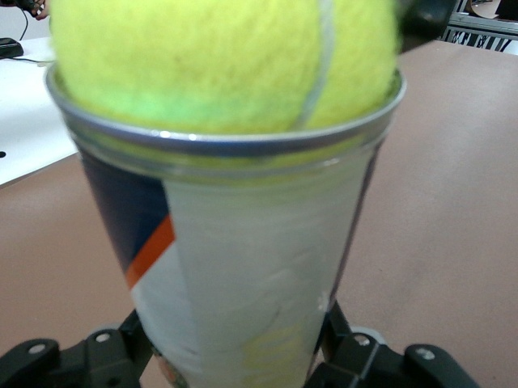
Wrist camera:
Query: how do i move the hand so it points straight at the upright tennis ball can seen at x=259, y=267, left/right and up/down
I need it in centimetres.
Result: 1.0 right / 5.3 up
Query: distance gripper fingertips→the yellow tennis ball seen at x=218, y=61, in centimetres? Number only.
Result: 14.0
